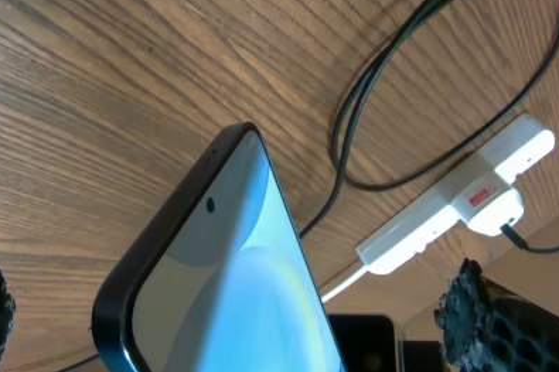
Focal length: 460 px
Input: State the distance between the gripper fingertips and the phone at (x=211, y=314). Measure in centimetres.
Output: 0.6 cm.
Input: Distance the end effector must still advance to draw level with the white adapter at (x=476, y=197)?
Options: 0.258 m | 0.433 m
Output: 0.258 m
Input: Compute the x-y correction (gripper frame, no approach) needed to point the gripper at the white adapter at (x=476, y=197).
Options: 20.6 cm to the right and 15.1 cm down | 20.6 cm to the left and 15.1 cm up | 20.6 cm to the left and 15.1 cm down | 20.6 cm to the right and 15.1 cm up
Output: 20.6 cm to the right and 15.1 cm down
